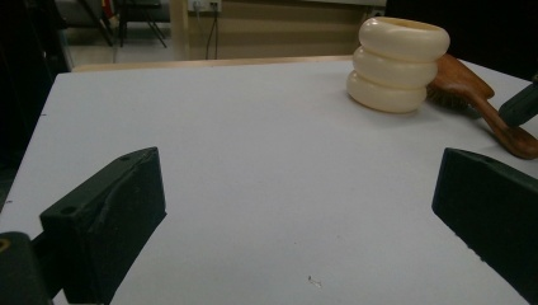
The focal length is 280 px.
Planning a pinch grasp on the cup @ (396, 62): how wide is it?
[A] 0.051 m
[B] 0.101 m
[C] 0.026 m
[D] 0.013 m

[B] 0.101 m

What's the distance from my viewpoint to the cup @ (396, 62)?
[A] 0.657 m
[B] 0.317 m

[B] 0.317 m

